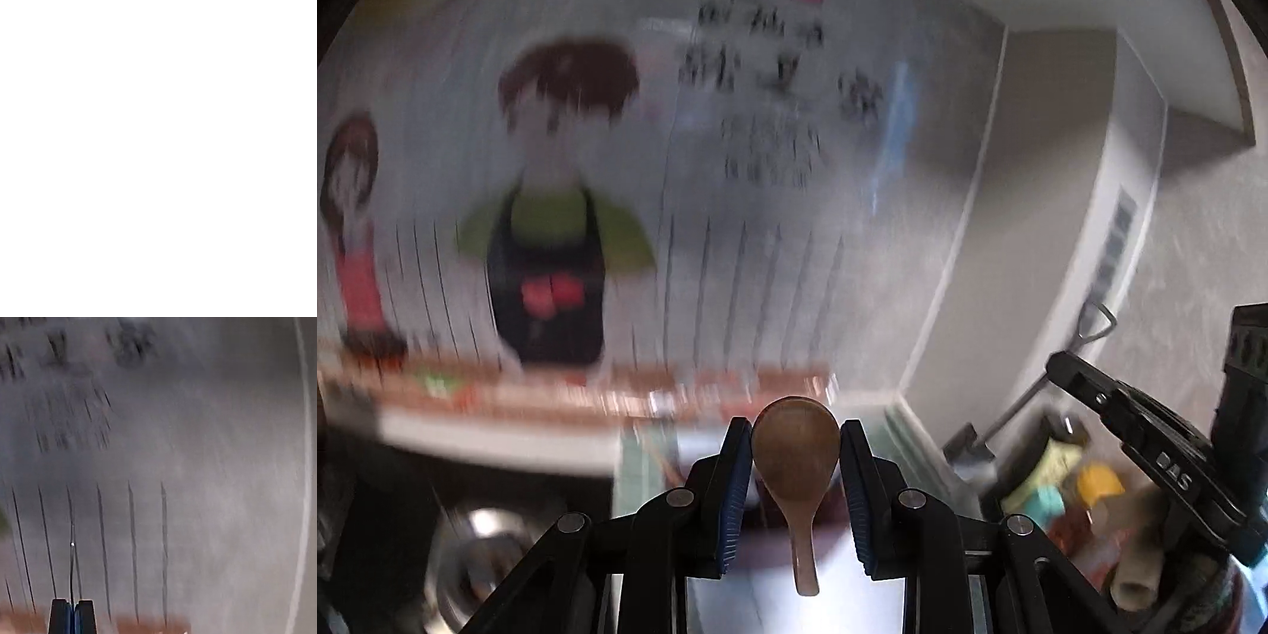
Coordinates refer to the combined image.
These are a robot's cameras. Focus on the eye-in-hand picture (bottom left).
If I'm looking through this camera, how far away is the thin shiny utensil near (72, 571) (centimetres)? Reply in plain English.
Around 46.8cm.
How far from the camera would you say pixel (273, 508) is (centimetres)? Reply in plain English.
About 42.3cm.
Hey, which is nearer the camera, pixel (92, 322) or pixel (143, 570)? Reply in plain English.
It looks like pixel (92, 322) is nearer.
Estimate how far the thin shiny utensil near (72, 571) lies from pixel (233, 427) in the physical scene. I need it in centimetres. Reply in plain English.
I'd say 29.1cm.
